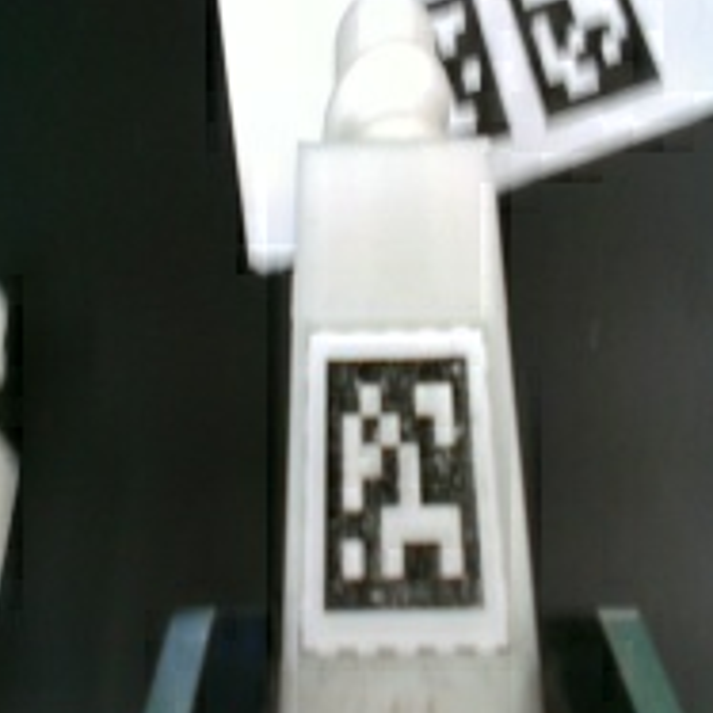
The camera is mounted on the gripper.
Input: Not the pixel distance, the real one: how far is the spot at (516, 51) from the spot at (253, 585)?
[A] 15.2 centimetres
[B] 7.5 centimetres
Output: A
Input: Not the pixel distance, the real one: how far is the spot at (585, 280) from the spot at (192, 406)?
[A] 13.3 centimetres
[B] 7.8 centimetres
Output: A
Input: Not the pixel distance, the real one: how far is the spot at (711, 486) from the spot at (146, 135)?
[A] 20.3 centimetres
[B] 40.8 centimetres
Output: A
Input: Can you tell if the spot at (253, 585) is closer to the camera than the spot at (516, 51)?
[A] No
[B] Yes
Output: B
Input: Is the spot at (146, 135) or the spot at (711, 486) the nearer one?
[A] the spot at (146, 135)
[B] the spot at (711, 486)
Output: B
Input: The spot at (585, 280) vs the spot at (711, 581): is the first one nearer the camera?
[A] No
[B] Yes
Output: A
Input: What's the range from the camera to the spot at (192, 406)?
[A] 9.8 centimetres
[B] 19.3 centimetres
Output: B
